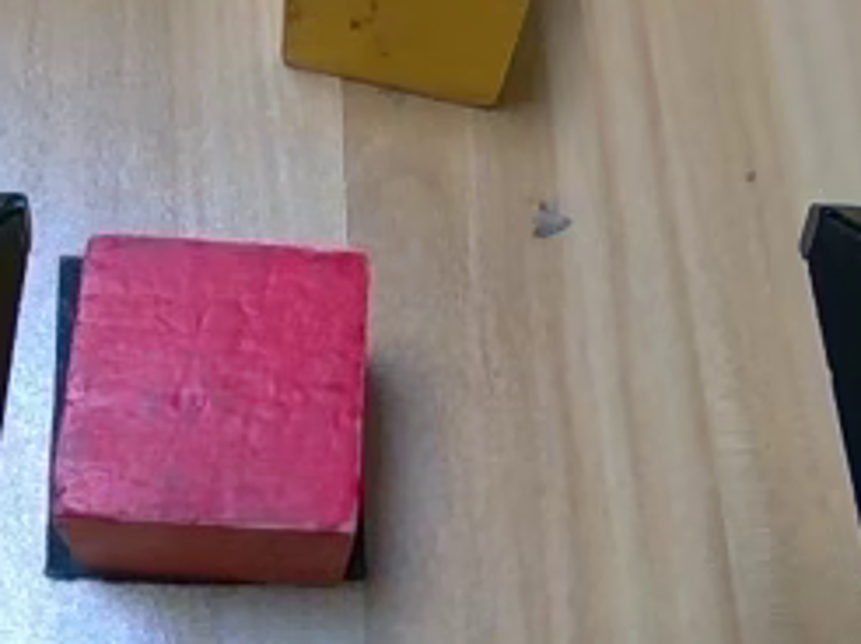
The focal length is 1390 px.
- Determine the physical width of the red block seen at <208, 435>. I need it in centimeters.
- 4.0 centimeters
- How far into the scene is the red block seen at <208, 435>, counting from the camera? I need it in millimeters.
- 184 millimeters
